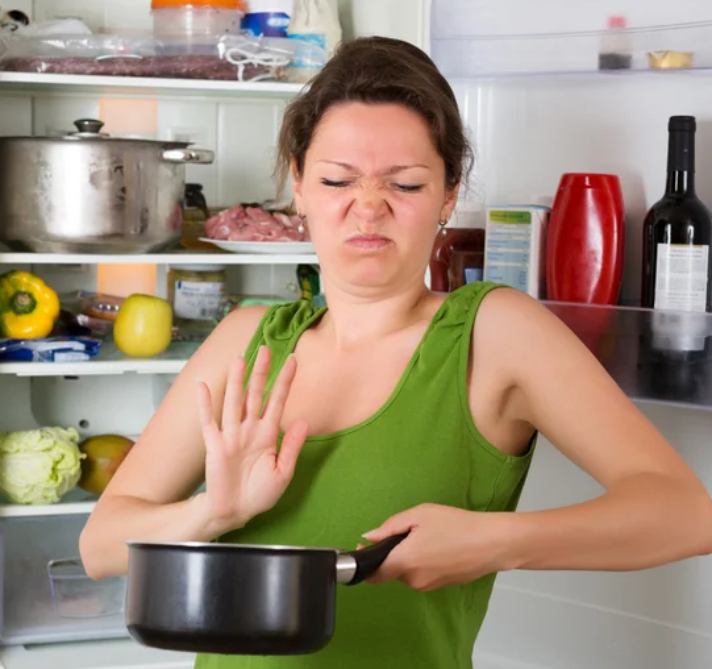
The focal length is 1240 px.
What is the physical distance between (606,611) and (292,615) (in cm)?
124

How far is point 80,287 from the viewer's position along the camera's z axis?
2465 mm

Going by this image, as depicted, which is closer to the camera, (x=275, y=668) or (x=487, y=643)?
(x=275, y=668)

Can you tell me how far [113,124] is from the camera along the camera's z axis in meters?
2.44

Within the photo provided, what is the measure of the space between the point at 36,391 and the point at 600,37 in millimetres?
1308

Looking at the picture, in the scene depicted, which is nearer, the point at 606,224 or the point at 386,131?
the point at 386,131

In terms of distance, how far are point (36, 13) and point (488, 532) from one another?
183cm

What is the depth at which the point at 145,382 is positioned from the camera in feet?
8.23

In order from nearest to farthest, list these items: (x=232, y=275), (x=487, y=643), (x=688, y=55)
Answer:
1. (x=688, y=55)
2. (x=487, y=643)
3. (x=232, y=275)

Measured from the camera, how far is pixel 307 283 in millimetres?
2436

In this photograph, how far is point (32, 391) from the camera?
2434 millimetres

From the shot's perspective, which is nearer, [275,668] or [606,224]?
[275,668]

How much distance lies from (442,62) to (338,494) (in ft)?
3.49

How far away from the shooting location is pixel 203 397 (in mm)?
911

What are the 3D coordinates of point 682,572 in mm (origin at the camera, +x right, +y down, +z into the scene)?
(476, 346, 1808)

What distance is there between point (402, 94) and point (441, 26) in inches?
35.7

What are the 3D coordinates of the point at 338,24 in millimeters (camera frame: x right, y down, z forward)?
(-32, -574, 2300)

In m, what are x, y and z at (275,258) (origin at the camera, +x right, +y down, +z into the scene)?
(-0.14, -0.14, 2.24)

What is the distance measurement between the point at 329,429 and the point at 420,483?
0.10m

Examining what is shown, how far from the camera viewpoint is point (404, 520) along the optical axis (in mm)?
820

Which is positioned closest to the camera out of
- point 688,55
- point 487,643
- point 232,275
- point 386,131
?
point 386,131

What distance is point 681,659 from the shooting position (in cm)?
182

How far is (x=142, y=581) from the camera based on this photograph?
2.62 feet
